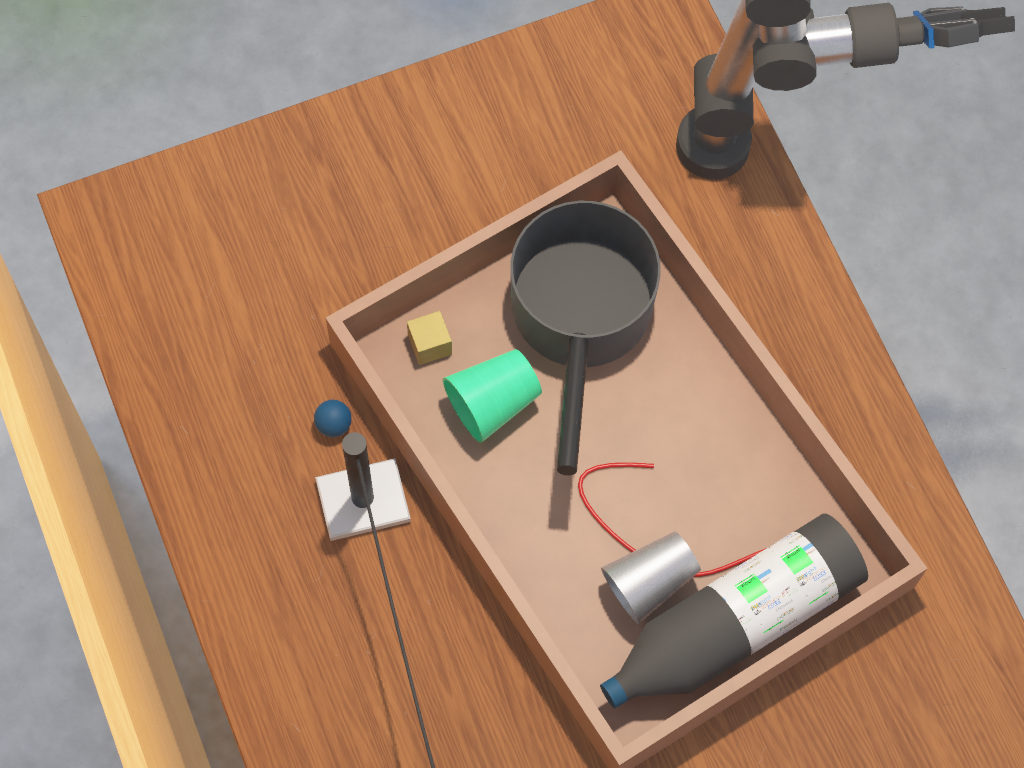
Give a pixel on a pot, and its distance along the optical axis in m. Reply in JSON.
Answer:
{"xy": [582, 296], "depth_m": 2.515}

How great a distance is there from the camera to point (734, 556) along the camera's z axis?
240.5 cm

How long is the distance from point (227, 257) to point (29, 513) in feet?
3.206

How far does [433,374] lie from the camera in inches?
97.66

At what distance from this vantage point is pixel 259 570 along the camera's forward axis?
7.855 feet

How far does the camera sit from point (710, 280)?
2450mm

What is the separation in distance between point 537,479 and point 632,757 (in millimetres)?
351

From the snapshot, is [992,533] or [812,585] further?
[992,533]

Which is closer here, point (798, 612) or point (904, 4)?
point (798, 612)

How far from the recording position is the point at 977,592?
239.6 cm

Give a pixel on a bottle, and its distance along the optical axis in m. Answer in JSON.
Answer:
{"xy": [741, 612], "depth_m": 2.291}

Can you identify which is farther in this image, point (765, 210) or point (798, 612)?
point (765, 210)

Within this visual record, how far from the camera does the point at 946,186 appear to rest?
357.9 centimetres

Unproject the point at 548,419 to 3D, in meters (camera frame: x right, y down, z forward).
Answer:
(0.042, 0.041, 2.462)

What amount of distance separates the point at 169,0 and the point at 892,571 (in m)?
1.859

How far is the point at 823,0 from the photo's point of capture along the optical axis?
3.708 meters

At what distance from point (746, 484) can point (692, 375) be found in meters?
0.144

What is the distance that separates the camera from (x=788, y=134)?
3.611m

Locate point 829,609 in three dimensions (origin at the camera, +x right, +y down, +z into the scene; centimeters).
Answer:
(35.2, 25.0, 238.4)
